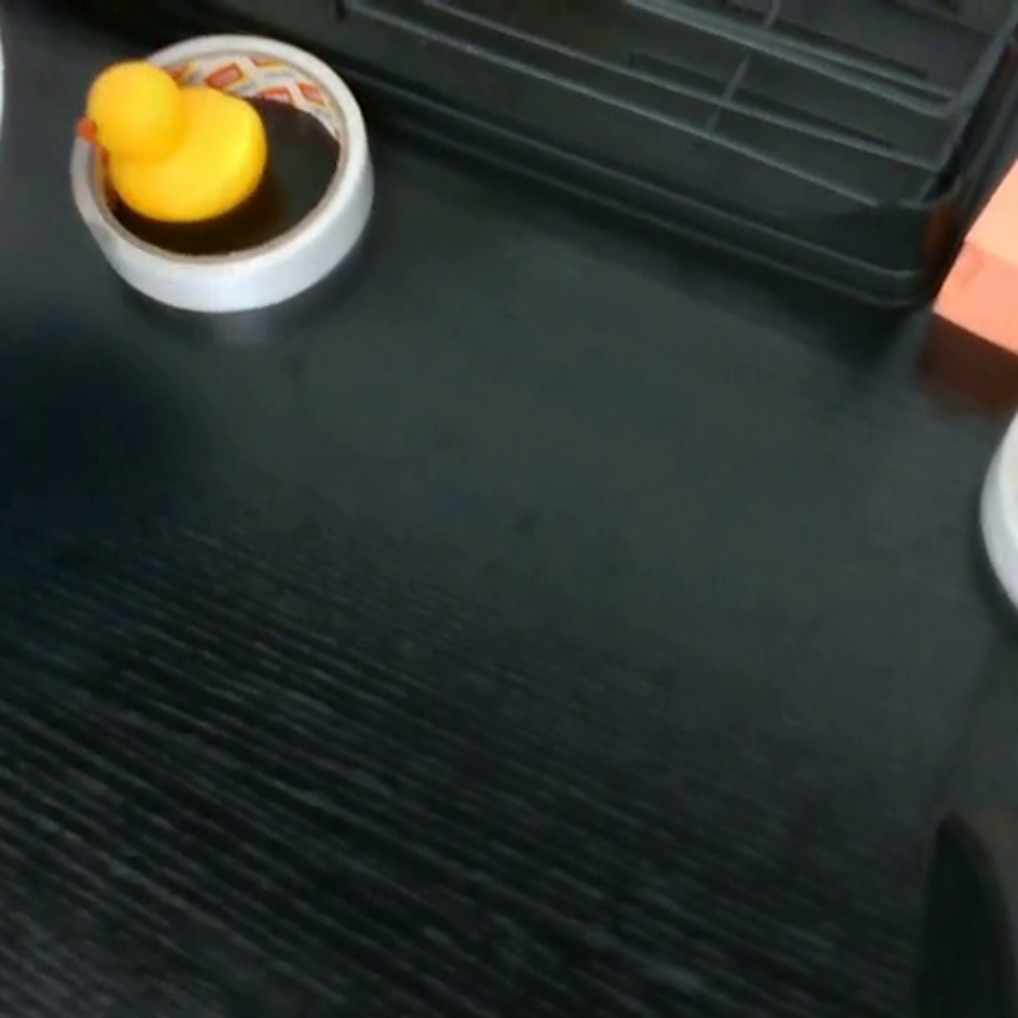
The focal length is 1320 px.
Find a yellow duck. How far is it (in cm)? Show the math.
Position in the image: (184, 147)
Endpoints: (145, 214), (195, 86)
Size in pixels = √((195 − 145)² + (214 − 86)²) = 137 px
Real size ≈ 4.4 cm
Distance = focal length × real size / size in pixels = 1320 × 4.4 / 137 = 42.4 cm
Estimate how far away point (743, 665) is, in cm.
36.6
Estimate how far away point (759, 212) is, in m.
0.402
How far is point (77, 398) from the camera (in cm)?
40.8
